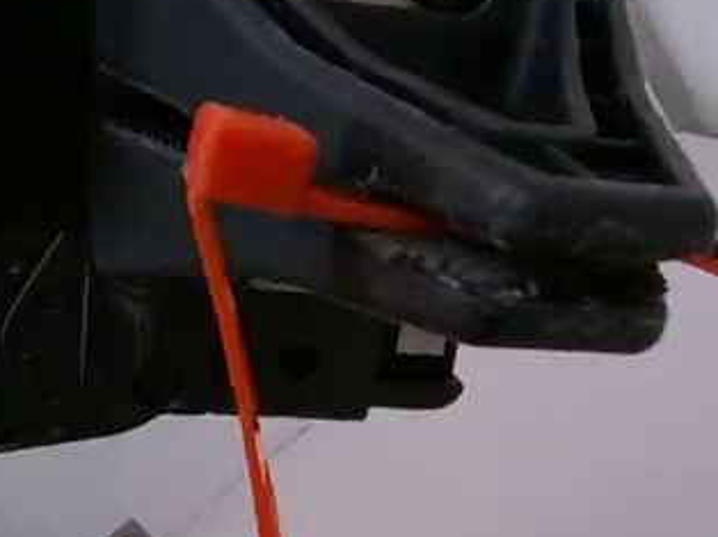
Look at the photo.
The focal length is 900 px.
A string stretched from the point at x=604, y=295 to the point at x=675, y=462 would measure 522 millimetres.
The z-distance from the camera to the point at x=604, y=295 is 62 millimetres.
The point at x=581, y=53 appears at a camera distance of 103 millimetres.
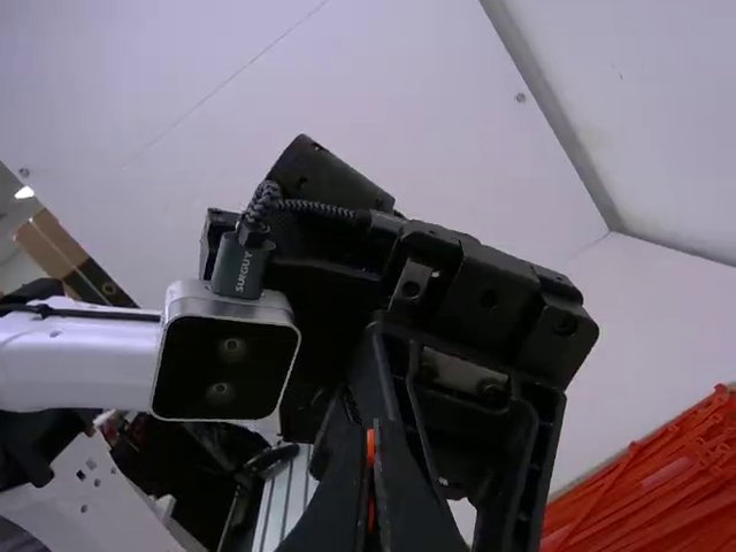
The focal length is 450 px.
A string stretched from the point at x=688, y=186 to the point at x=436, y=336 would measure 628 millimetres.
The z-distance from the camera to the point at x=151, y=366 is 260 millimetres.
The point at x=123, y=161 appears at a camera distance of 738 millimetres.
